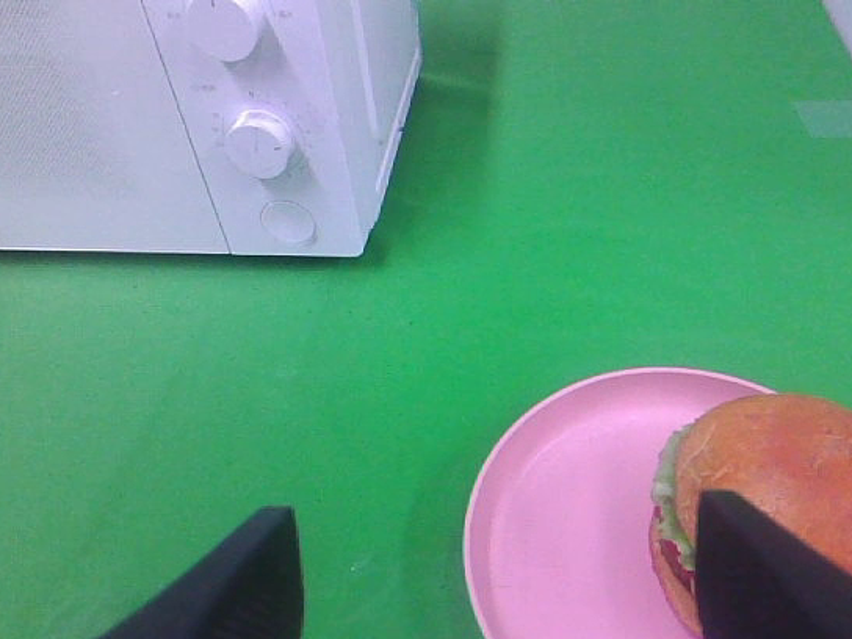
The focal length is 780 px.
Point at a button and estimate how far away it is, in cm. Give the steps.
Pixel: (290, 223)
Endpoints: (262, 223), (315, 223)
Apparent size = 315 - 262 = 53 px
Real size ~ 3.5 cm
Distance = focal length * real size / apparent size = 780 * 3.5 / 53 = 51.5 cm
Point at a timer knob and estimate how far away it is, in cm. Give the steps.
Pixel: (224, 27)
Endpoints: (188, 31), (262, 31)
Apparent size = 262 - 188 = 74 px
Real size ~ 3.9 cm
Distance = focal length * real size / apparent size = 780 * 3.9 / 74 = 41.1 cm
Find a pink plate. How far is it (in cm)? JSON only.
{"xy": [578, 625], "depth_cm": 37.3}
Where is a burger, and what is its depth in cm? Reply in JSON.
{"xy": [812, 462], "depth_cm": 31.9}
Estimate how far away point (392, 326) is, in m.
0.509
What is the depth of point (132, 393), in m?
0.473
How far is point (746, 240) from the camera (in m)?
0.567
